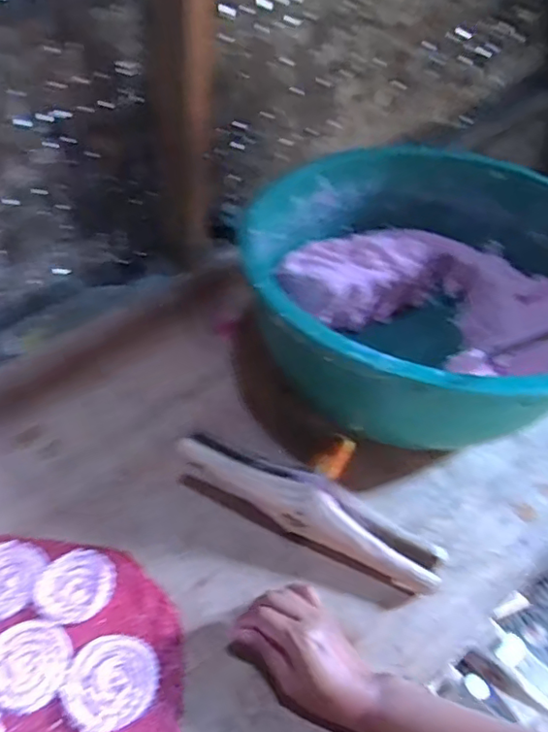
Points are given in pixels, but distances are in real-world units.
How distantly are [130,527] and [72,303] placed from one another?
1.660 feet

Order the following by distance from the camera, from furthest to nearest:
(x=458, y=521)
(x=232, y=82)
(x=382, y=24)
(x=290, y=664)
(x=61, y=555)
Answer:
(x=382, y=24), (x=232, y=82), (x=458, y=521), (x=61, y=555), (x=290, y=664)

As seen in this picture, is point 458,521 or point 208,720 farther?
point 458,521

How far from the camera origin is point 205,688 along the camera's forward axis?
48.5 centimetres

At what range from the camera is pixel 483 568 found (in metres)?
0.593

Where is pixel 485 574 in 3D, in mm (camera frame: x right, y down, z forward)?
(219, 220, 589)

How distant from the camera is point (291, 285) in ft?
2.608

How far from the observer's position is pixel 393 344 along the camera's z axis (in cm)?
84.0

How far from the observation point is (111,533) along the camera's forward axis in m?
0.622

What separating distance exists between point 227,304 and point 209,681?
1.772 ft

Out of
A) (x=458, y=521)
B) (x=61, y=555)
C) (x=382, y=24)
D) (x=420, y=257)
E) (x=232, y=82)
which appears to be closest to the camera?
(x=61, y=555)

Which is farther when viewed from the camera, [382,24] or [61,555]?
[382,24]

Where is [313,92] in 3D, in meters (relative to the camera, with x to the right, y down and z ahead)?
(0.071, -0.521, 1.150)

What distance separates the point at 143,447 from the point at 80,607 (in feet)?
0.675

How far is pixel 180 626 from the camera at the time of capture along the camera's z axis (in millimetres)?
524

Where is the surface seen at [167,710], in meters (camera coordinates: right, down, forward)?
(-0.096, 0.308, 0.469)

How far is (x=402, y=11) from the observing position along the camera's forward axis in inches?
46.41

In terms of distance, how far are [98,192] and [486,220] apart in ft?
1.975

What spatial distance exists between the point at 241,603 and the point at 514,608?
2.879 ft

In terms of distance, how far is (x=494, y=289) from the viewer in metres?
0.782

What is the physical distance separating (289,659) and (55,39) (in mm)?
801

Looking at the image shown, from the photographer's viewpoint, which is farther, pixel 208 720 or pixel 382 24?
pixel 382 24

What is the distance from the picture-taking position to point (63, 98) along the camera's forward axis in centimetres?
80.9
